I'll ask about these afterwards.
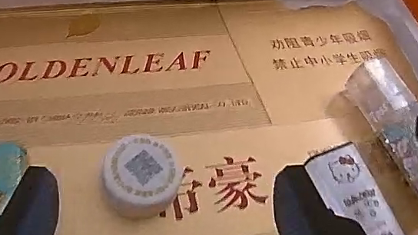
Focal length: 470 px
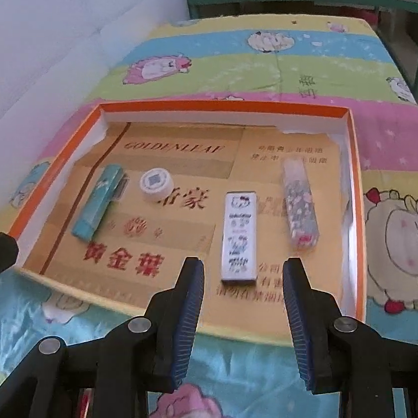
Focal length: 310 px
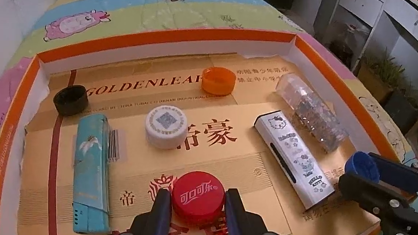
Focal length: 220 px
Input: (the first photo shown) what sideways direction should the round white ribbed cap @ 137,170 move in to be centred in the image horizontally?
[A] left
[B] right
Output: B
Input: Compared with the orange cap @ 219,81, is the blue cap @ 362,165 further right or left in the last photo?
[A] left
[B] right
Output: B
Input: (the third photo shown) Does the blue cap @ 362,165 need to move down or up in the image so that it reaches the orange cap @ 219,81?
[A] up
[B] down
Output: A
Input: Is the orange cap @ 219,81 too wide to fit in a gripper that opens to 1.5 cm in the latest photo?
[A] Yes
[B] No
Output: A
